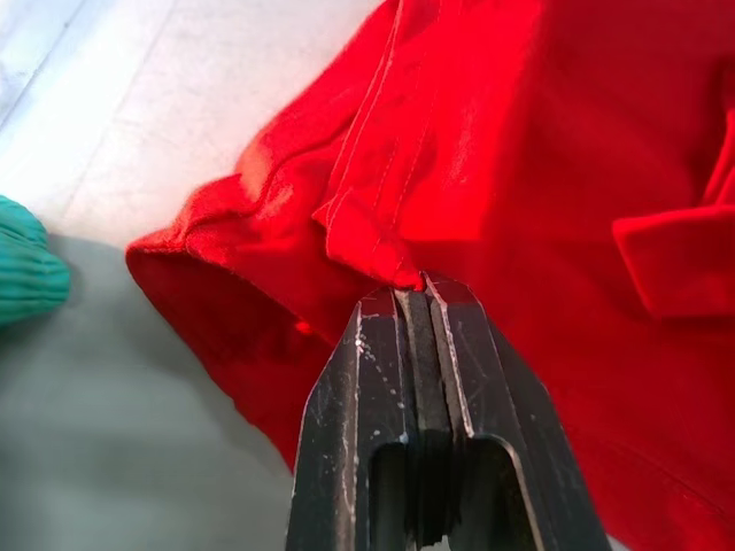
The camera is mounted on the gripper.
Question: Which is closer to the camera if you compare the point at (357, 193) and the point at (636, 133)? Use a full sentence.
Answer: Of the two, the point at (357, 193) and the point at (636, 133), the one nearest the camera is the point at (357, 193).

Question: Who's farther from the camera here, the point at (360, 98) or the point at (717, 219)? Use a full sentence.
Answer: Checking the point at (360, 98) against the point at (717, 219), the farther from the camera turns out to be the point at (360, 98).

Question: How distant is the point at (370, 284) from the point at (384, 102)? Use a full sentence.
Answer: The straight-line distance between the point at (384, 102) and the point at (370, 284) is 5.4 cm.

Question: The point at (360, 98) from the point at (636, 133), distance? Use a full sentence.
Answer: The distance of the point at (360, 98) from the point at (636, 133) is about 8.4 cm.

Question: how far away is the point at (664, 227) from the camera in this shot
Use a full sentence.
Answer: Looking through the camera, the point at (664, 227) is about 10.5 cm away.

